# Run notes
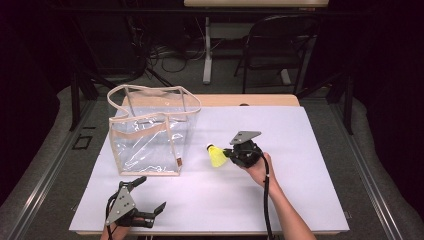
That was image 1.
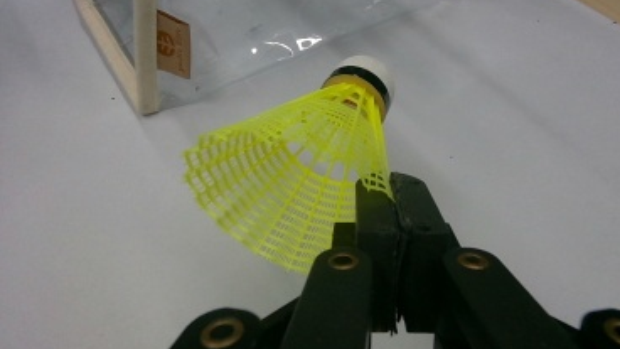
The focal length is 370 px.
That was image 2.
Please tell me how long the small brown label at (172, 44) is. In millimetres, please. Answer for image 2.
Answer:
30 millimetres
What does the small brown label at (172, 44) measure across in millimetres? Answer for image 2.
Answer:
17 millimetres
